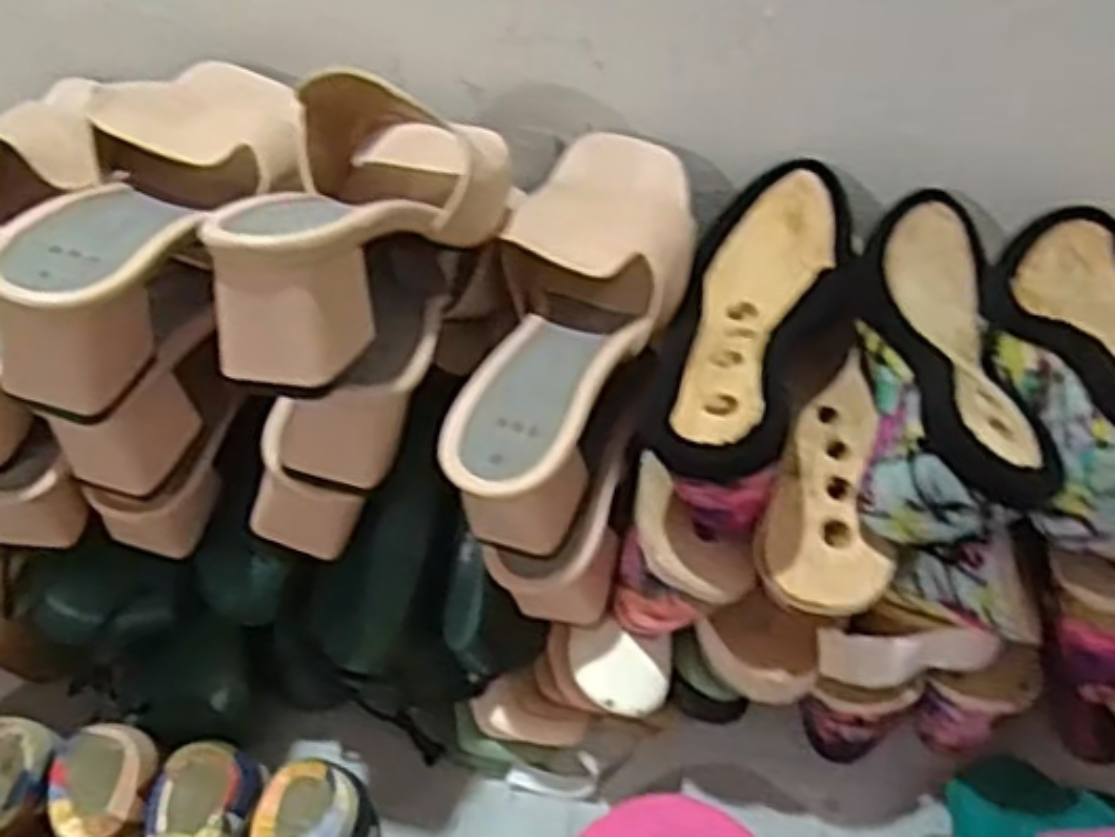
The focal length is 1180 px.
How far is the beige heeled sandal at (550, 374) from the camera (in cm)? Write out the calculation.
Opposite edges: (658, 144), (471, 531)
Actual size ≈ 21.1 cm
Size in the image = √((658 - 471)² + (531 - 144)²) = 430 px
Distance from the camera = focal length · actual size / size in the image = 1180 · 21.1 / 430 = 57.9 cm
